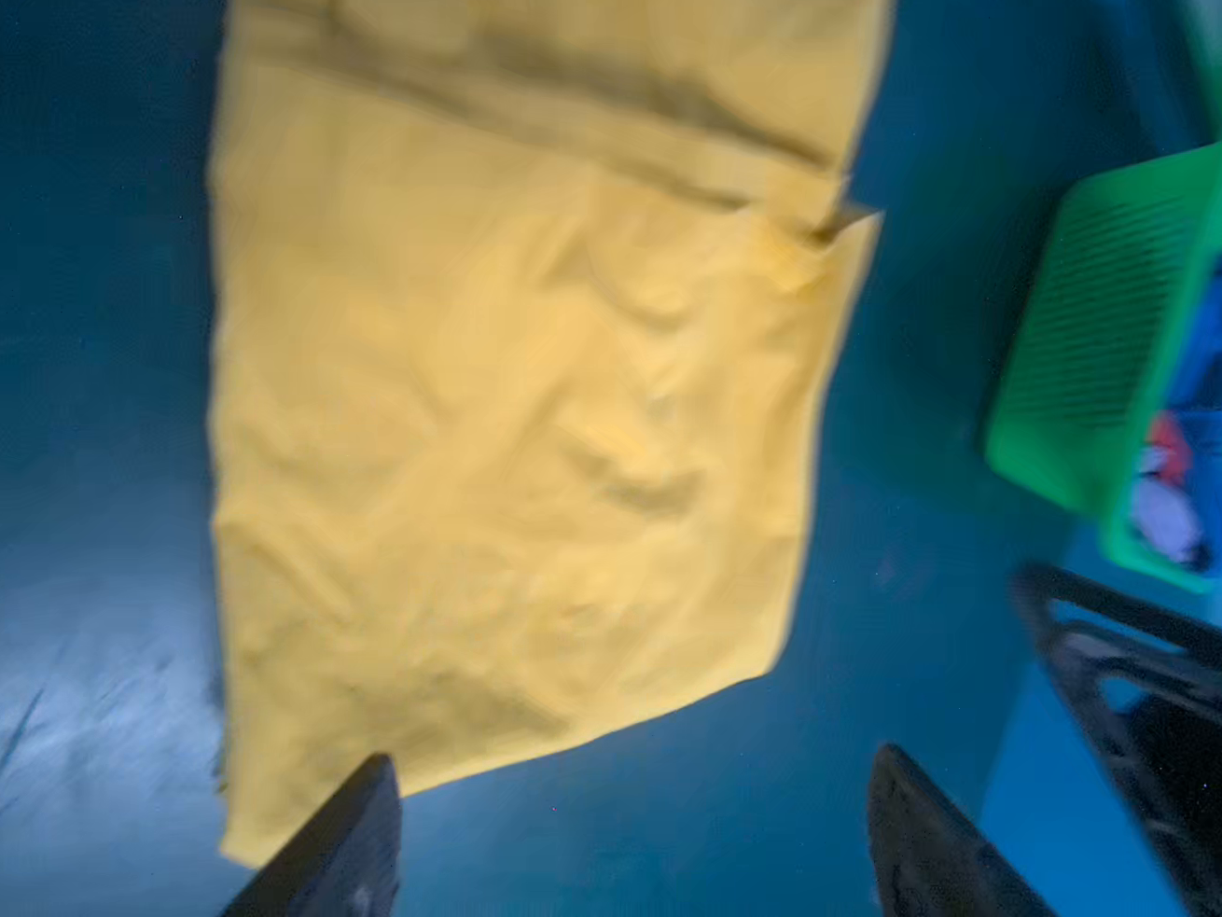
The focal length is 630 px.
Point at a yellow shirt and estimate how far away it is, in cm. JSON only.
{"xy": [526, 379], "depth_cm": 20.1}
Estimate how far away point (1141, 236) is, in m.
0.380
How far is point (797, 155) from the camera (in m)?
0.241
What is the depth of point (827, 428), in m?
0.341
